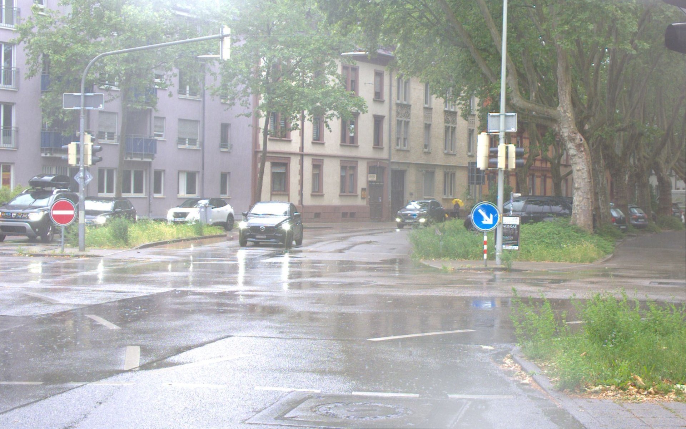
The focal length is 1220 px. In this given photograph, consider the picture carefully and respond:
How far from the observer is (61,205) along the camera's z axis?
29.8 m

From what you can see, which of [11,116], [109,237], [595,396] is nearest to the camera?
[595,396]

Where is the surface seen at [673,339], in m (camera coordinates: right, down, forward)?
(3.14, 1.22, 11.57)

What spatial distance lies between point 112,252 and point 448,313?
9.47 meters

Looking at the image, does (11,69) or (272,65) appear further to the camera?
(272,65)

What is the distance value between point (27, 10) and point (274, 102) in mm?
13791

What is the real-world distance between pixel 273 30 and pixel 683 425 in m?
59.4

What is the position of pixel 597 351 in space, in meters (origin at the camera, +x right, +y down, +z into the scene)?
(2.25, 1.23, 10.70)

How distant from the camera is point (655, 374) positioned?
9551 mm

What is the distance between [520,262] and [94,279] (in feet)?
34.3

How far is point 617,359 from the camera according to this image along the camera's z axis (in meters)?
10.4

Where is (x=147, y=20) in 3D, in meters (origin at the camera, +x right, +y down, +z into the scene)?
(-8.11, -7.91, 51.42)

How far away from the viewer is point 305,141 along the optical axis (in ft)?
251

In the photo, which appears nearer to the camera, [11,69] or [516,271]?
[516,271]

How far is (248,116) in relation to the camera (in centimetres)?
7172

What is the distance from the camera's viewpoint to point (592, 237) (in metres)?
35.6

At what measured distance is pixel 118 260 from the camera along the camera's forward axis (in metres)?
30.2

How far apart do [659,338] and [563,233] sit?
25876 mm

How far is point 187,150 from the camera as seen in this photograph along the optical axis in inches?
2636

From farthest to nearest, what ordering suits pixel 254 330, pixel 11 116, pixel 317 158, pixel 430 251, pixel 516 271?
pixel 317 158
pixel 11 116
pixel 430 251
pixel 516 271
pixel 254 330

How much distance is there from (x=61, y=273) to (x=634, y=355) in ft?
71.6

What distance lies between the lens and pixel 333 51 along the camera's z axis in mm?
64682
